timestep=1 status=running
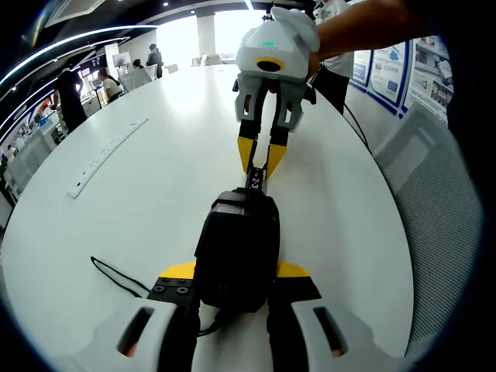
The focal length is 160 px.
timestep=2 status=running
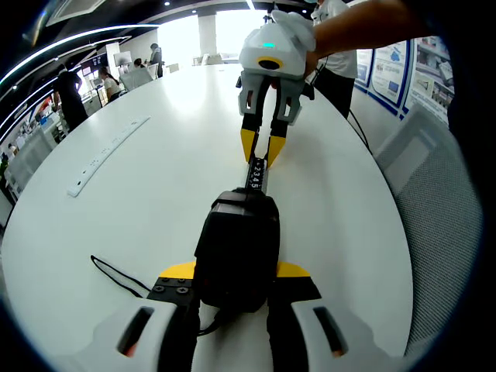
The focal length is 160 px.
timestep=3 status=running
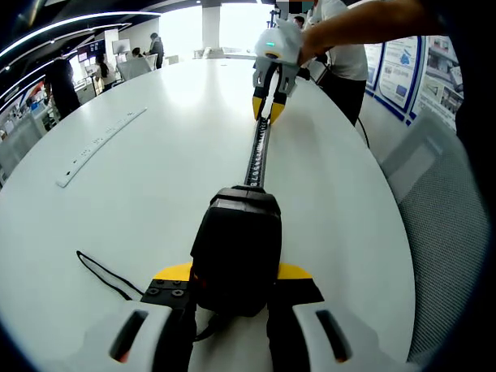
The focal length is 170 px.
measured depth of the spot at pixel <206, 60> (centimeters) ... 140.7
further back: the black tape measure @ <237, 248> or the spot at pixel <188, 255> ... spot at pixel <188, 255>
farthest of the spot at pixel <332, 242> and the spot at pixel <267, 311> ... spot at pixel <332, 242>
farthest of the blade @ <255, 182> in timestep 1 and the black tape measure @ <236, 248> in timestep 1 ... blade
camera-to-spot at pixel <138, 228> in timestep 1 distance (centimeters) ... 16.3
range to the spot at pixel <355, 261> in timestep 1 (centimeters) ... 13.7
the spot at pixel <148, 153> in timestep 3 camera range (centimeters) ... 23.8
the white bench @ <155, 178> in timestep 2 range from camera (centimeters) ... 21.8
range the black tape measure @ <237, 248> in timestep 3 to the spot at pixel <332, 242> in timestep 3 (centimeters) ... 13.7
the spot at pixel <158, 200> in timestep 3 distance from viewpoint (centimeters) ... 17.9
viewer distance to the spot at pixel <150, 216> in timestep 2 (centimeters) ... 17.6
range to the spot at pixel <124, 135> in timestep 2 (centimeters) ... 31.7
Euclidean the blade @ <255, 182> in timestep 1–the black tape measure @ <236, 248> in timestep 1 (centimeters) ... 12.9
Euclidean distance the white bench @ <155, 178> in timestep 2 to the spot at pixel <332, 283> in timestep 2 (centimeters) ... 25.9
